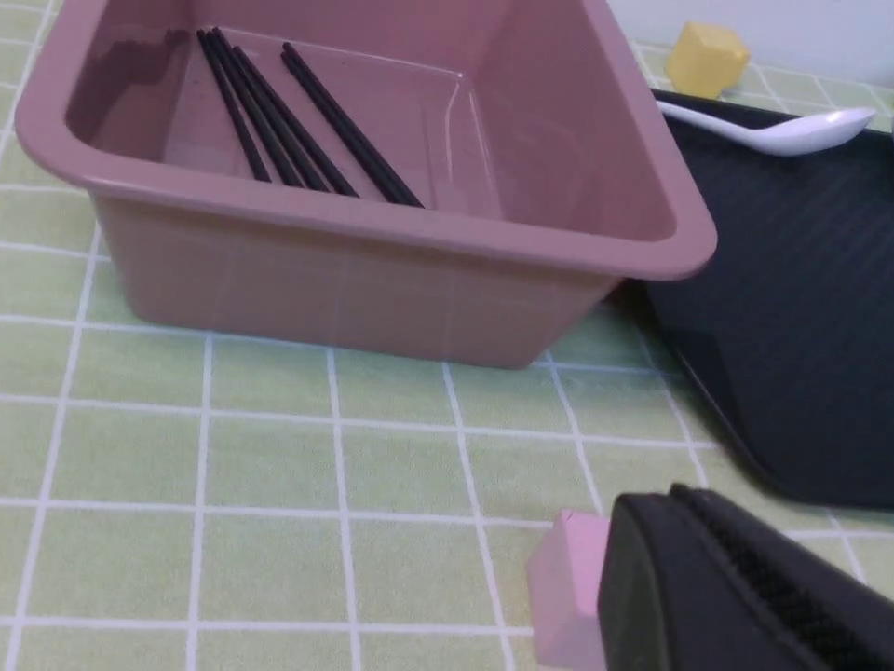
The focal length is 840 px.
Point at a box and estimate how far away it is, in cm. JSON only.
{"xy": [353, 270], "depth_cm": 28.1}
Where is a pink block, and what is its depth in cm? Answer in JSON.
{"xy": [566, 587], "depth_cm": 24.4}
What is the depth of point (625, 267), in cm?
26.0
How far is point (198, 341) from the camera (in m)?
0.32
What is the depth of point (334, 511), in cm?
28.2
